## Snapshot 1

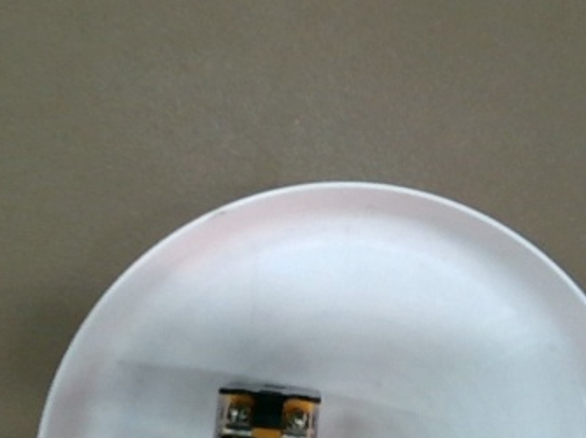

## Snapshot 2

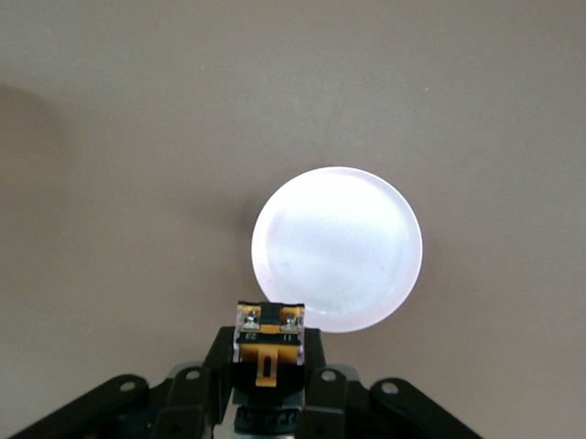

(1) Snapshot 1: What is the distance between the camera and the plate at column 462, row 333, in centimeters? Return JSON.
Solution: {"answer_cm": 20.6}
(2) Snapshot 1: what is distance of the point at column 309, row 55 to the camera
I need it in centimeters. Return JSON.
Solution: {"answer_cm": 22.0}
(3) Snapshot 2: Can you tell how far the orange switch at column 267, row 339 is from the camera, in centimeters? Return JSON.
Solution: {"answer_cm": 13.7}
